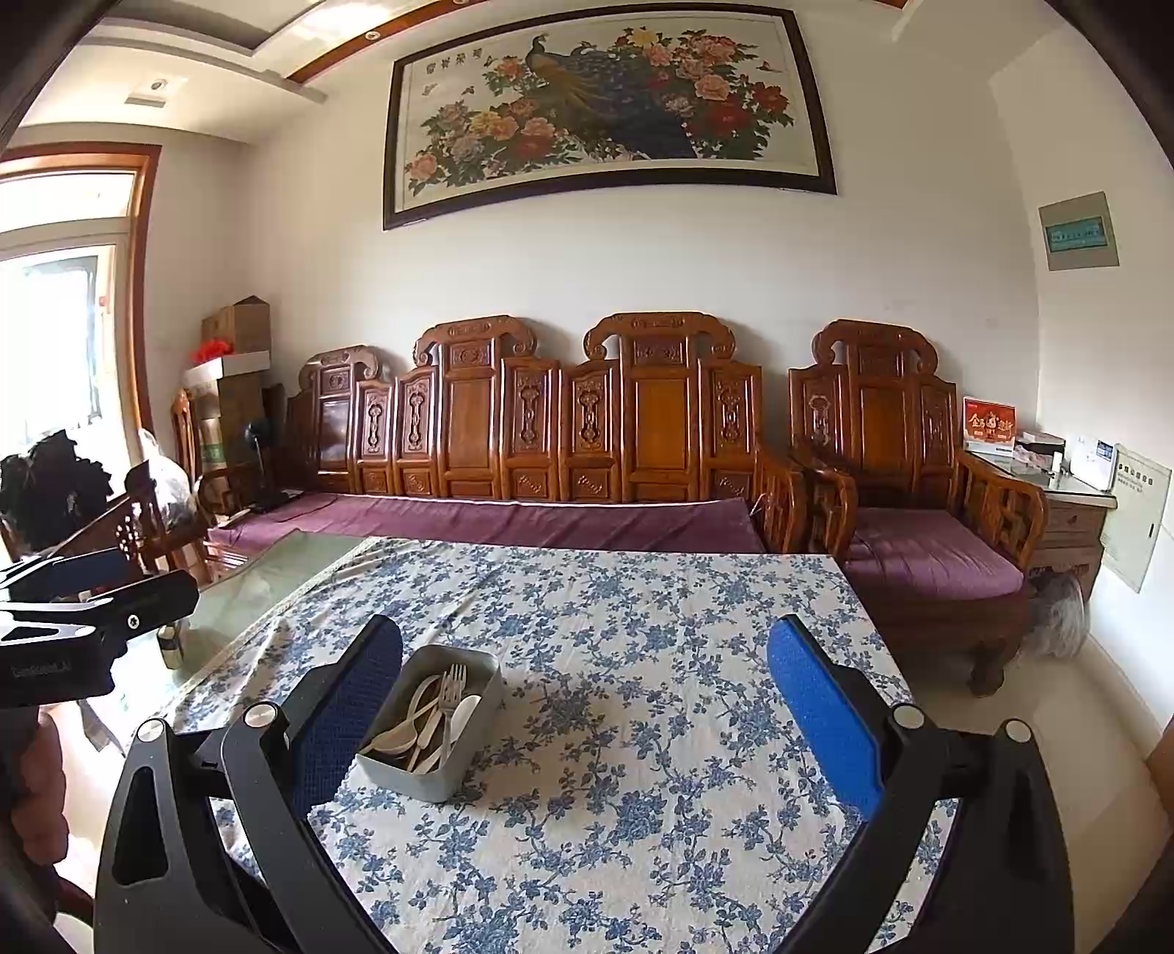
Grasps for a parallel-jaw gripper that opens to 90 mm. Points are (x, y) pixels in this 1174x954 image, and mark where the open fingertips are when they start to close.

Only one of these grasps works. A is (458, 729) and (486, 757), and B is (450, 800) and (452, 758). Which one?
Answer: A

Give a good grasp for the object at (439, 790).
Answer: [[442, 757], [478, 772]]

